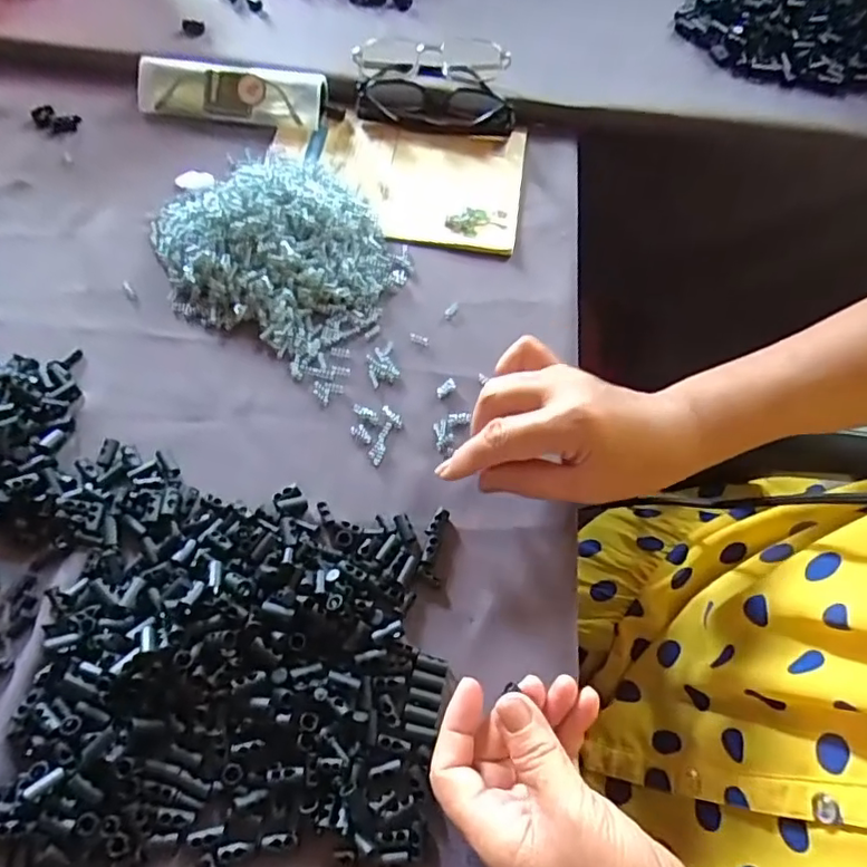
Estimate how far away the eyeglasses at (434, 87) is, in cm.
53.2
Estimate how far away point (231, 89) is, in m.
0.519
